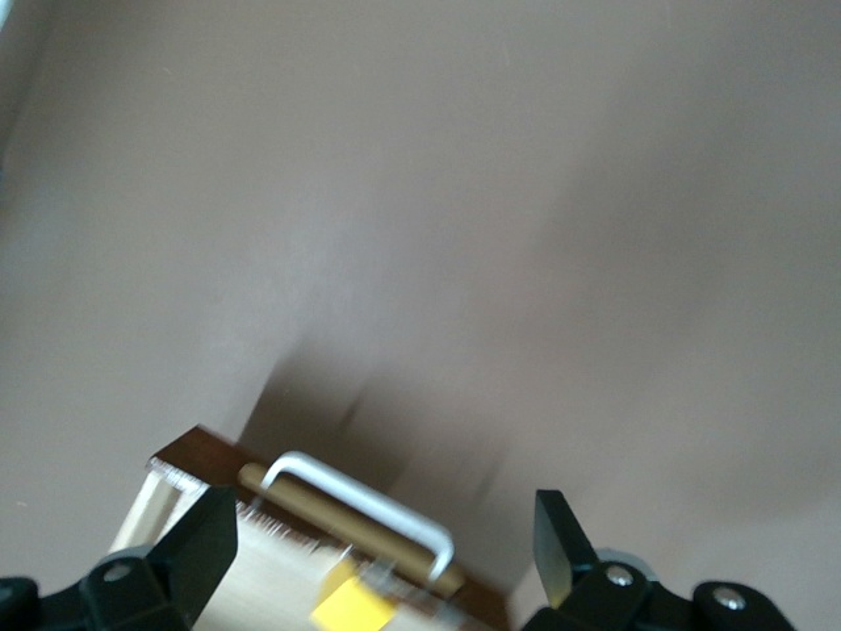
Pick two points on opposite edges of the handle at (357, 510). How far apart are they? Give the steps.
Actual size ≈ 16.2 cm
Opposite edges: (273, 464), (449, 561)
Apparent size = √((449 − 273)² + (561 − 464)²) = 201 px
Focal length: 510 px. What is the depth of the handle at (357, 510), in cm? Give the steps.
Depth = focal length × actual size / apparent size = 510 × 16.2 / 201 = 41.1 cm
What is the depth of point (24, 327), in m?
0.558
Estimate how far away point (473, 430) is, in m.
0.551
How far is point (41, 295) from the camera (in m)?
0.550
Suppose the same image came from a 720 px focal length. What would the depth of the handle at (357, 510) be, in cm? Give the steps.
Depth = focal length × actual size / apparent size = 720 × 16.2 / 201 = 58.0 cm
